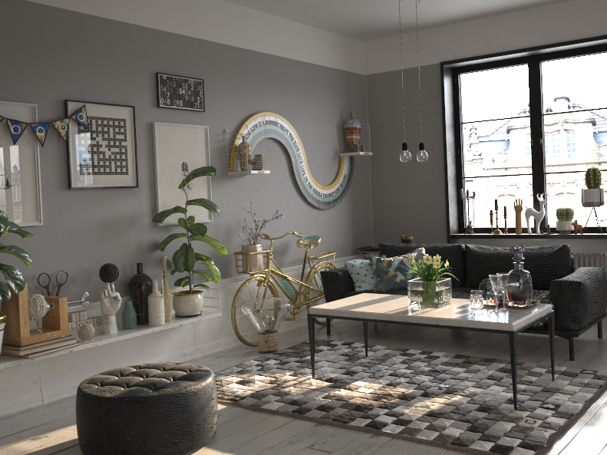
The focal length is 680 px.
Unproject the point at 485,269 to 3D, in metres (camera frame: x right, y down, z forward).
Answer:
(1.55, 0.36, 5.77)

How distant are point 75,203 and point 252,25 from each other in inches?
98.0

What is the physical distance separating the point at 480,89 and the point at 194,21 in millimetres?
35679

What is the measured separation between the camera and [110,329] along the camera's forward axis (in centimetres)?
468

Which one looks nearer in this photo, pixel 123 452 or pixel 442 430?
pixel 123 452

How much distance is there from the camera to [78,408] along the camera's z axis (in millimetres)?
3487

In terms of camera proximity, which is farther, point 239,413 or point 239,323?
point 239,323

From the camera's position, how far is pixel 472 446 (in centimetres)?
333

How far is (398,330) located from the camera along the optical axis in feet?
20.6

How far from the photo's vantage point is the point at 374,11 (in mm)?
6403

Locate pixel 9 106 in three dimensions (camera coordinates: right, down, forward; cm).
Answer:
(-185, -76, 428)

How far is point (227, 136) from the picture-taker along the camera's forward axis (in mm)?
5888

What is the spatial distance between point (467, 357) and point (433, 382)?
27.7 inches

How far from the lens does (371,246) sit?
7.65 meters

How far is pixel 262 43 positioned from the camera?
627cm

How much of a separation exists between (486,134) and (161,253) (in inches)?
1415

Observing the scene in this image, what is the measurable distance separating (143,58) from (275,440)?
10.0ft

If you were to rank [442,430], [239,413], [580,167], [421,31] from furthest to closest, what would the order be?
1. [580,167]
2. [421,31]
3. [239,413]
4. [442,430]

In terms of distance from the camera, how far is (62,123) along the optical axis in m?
4.56

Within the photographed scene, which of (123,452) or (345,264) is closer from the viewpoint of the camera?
(123,452)

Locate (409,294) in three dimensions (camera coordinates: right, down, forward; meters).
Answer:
(0.70, 0.44, 4.51)

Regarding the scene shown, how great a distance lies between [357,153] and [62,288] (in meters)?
3.53

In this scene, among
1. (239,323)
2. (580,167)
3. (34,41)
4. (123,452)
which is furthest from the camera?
(580,167)
